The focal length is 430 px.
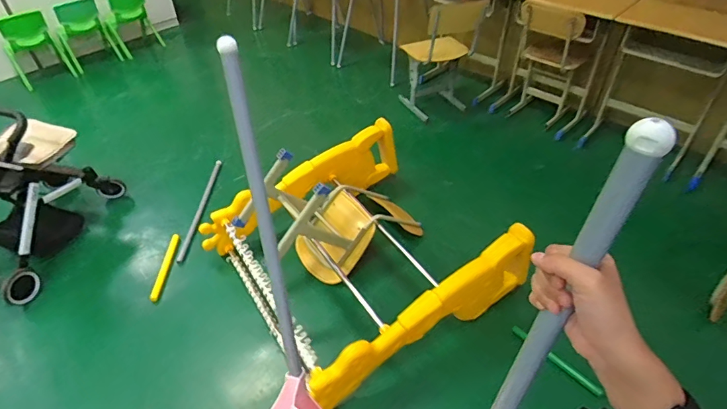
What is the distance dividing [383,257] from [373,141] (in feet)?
2.059

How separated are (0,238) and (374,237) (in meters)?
1.752

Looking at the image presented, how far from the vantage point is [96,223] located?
90.71 inches

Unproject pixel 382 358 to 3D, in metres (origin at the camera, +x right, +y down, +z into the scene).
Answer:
(0.061, 0.501, 1.416)

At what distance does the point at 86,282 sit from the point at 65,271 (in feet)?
0.468

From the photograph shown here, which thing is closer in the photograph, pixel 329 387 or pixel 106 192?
pixel 329 387

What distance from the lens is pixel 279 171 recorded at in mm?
1777

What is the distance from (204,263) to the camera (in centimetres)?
202.4

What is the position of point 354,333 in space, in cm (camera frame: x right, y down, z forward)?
(-3.8, 54.1, 182.3)

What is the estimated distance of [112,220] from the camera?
2.337m

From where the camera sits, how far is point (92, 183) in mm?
2293

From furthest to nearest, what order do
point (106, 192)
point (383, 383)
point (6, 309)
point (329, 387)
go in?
point (106, 192) > point (6, 309) > point (383, 383) > point (329, 387)

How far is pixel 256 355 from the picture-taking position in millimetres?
1655

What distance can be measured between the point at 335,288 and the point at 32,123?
1572 millimetres

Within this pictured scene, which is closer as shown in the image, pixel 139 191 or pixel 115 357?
pixel 115 357

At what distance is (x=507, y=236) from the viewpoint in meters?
1.667

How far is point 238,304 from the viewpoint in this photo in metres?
1.838

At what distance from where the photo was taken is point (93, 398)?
1.590m

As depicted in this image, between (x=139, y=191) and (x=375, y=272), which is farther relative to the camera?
(x=139, y=191)

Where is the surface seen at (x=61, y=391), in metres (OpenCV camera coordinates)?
(-1.095, 0.679, 1.608)

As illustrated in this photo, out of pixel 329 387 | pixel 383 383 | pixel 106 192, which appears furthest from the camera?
pixel 106 192

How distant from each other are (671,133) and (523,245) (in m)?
1.393

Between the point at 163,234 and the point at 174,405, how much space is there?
3.087 ft
